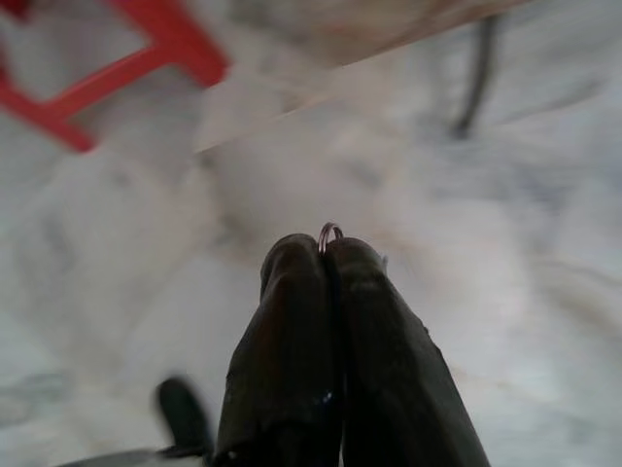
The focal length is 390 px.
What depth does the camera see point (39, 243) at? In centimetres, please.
76.7 centimetres
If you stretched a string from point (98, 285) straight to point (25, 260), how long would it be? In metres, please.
0.171 metres
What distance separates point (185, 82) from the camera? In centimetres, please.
76.6 centimetres
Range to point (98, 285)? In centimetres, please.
73.2 centimetres
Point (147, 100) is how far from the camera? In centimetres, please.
77.3 centimetres
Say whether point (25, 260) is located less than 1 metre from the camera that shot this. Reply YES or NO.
YES
